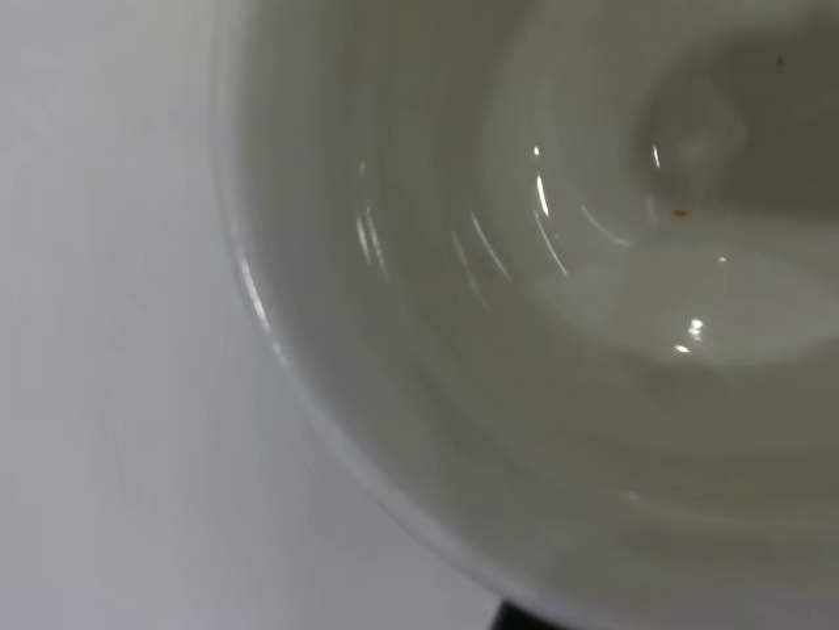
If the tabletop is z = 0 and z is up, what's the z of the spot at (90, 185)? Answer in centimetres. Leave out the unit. 0.0
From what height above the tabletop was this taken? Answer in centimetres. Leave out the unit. 16.8
